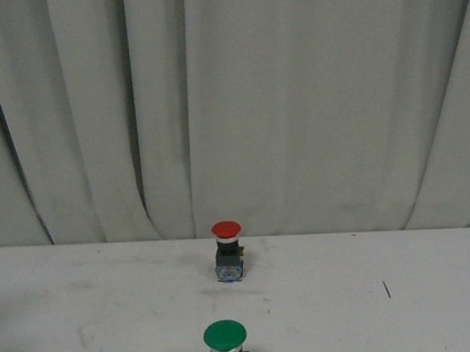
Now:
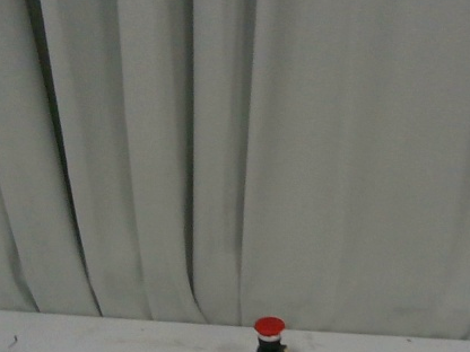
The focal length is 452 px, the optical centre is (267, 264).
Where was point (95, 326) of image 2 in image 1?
[49, 253]
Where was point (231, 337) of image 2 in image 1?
[188, 249]
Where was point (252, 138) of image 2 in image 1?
[190, 41]
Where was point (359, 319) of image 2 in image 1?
[308, 219]
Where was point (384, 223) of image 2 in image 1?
[325, 123]
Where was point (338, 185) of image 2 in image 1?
[279, 87]
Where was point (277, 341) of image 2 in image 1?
[235, 242]
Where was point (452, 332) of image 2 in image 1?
[391, 223]
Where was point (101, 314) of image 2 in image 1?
[52, 241]
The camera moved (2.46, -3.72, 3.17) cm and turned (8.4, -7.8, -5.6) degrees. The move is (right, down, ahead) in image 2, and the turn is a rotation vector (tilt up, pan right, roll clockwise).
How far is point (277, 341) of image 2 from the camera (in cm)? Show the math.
Same point in image 1: (235, 242)
Lens distortion: small
Corrected for the turn = (235, 242) rotated by (-8.4, 7.8, 5.6) degrees = (296, 308)
Disparity in y = 308 - 341 = -33 px
Pixels from centre = 308 - 264 = 44 px
Depth = (focal length · move down - pixels from centre · move ahead) / disparity = (452 · (-3.72) - 44 · 3.17) / (-33) = (-1681.44 - 139.48) / (-33) = -1820.92 / (-33) = 55.2 cm
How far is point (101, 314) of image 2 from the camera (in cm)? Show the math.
Same point in image 1: (52, 241)
Lens distortion: small
Corrected for the turn = (52, 241) rotated by (-8.4, 7.8, 5.6) degrees = (123, 290)
Disparity in y = 290 - 314 = -24 px
Pixels from centre = 290 - 264 = 26 px
Depth = (focal length · move down - pixels from centre · move ahead) / disparity = (452 · (-3.72) - 26 · 3.17) / (-24) = (-1681.44 - 82.42) / (-24) = -1763.86 / (-24) = 73.5 cm
